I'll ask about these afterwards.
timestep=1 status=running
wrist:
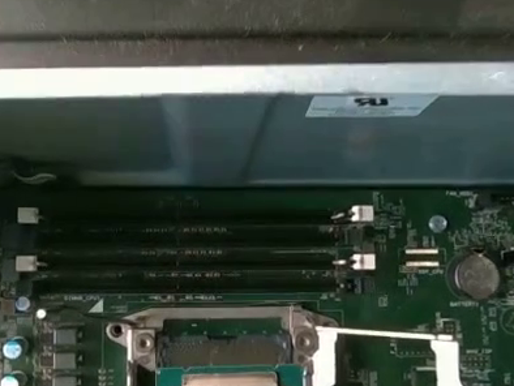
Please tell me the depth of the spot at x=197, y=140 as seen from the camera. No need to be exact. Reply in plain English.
Its depth is about 0.16 meters.

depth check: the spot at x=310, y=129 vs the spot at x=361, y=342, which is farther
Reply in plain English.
The spot at x=361, y=342, by depth.

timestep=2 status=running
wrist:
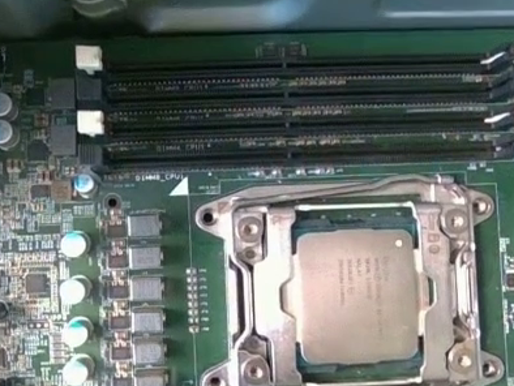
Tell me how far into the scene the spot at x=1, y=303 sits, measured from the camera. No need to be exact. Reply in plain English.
About 0.16 meters from the camera.

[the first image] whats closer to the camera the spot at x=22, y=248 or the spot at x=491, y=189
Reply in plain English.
The spot at x=22, y=248, by the look of it.

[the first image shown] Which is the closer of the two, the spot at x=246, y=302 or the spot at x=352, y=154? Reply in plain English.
The spot at x=352, y=154 is the nearer one.

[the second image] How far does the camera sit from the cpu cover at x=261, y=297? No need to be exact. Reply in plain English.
Looks like 0.17 meters.

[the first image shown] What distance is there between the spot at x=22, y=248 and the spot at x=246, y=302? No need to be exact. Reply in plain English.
roughly 0.10 meters

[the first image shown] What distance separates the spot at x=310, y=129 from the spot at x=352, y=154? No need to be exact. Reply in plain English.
roughly 0.04 meters

